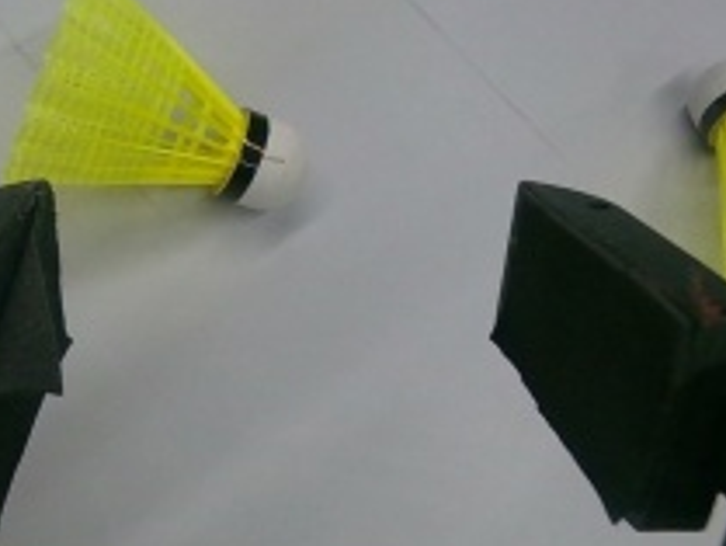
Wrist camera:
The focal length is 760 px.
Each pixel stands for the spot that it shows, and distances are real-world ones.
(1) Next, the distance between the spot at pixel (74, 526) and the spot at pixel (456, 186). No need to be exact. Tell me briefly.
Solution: roughly 15cm
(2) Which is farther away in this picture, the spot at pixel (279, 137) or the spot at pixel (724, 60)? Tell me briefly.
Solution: I think the spot at pixel (724, 60).
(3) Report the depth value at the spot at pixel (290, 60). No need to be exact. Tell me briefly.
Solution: The spot at pixel (290, 60) sits about 25cm away.
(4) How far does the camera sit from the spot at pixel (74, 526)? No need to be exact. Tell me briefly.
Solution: The camera is 18cm from the spot at pixel (74, 526).
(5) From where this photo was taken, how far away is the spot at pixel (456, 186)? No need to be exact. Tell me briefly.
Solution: Close to 25cm.
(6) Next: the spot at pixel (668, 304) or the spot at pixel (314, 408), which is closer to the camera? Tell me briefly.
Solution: The spot at pixel (668, 304), it seems.
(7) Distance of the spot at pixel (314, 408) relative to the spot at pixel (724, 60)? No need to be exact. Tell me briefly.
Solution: Looks like 18cm.
